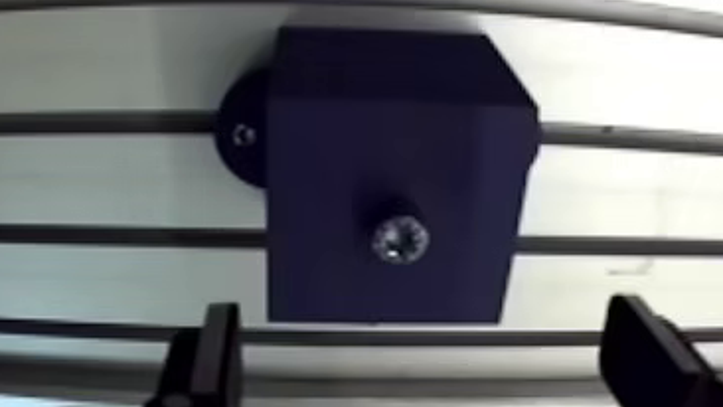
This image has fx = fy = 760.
**Question:** Does the width of the dark block near <405, 131> exceed 0.055 m?
**Answer:** yep

**Question:** Image-space vertical direction needed to move the dark block near <405, 131> onto the screw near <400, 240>: up or down?
**Answer:** down

